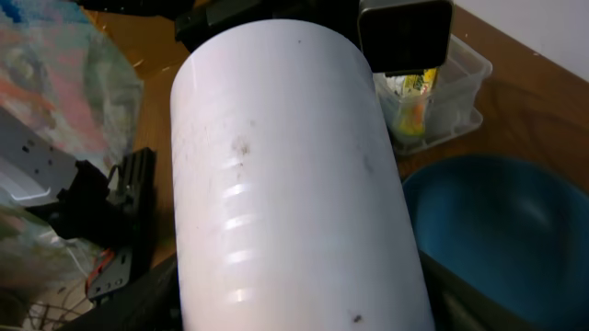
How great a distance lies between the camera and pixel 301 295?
0.062 m

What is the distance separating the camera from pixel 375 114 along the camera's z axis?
0.091 metres

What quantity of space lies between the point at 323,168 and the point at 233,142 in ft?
0.078

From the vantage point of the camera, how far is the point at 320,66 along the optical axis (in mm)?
85

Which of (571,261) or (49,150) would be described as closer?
(571,261)

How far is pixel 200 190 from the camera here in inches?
3.04

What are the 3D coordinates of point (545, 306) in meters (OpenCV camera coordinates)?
(0.246, 0.138, 0.287)

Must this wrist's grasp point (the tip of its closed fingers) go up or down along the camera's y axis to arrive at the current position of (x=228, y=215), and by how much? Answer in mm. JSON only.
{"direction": "up", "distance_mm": 23}

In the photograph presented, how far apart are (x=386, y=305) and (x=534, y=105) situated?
529 mm

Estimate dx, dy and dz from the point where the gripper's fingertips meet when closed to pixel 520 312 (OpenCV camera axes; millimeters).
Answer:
(228, 112, 199)

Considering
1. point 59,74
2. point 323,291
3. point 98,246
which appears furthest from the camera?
point 59,74

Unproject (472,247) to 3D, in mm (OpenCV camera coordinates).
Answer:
(211, 97, 345)

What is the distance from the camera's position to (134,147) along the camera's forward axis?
68.9cm

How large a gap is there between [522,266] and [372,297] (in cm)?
35.4

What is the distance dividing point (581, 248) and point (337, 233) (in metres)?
0.365

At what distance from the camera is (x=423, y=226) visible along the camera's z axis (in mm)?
375

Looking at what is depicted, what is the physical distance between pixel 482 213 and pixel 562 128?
18.7cm

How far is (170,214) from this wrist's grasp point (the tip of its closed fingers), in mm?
488

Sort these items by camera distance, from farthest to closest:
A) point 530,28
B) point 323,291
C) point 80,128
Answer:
1. point 80,128
2. point 530,28
3. point 323,291

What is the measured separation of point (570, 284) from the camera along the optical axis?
28.7 centimetres

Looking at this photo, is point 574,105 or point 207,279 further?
point 574,105

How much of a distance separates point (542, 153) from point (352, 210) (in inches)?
18.15

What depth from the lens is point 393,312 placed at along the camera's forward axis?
6.4 centimetres

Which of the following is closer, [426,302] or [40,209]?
[426,302]

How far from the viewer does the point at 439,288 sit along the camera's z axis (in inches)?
3.06

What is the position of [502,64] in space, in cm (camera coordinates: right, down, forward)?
(36.8, -17.3, 51.5)

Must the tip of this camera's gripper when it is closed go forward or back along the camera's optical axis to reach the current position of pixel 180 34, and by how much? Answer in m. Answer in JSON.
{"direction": "forward", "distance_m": 0.048}
